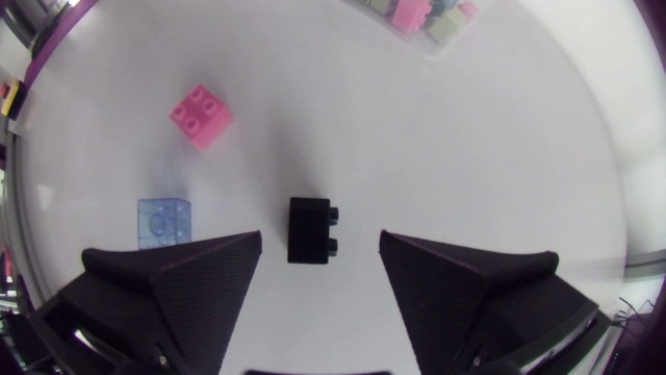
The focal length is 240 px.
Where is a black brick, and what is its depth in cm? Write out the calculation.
Pixel: (310, 230)
Opposite edges: (312, 264), (314, 198)
Span in the image = √((314 − 312)² + (264 − 198)²) = 66 px
Physical span ≈ 3.1 cm
Depth = focal length × physical span / span in the image = 240 × 3.1 / 66 = 11.3 cm
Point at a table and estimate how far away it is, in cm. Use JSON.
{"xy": [500, 135], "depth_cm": 16.6}
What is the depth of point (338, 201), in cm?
14.4
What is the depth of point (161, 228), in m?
0.111
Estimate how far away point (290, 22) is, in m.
0.178
